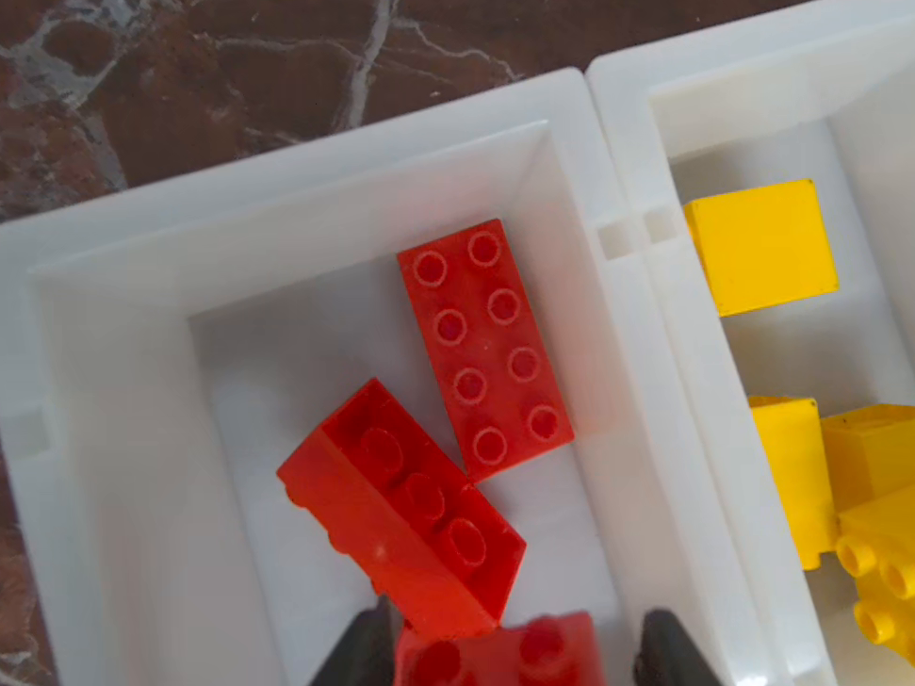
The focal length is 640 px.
- If the gripper moved right, as seen from its wrist camera, would that carry it toward the yellow brick @ (760, 234)?
= yes
- Turn the picture upside down. Is the red lego @ (484, 344) now to the left or right of the yellow brick @ (760, 234)?
= right
- When a scanner sweeps this picture from top to bottom, does it reach the yellow brick @ (760, 234) earlier than the red lego @ (484, 344)?
= yes
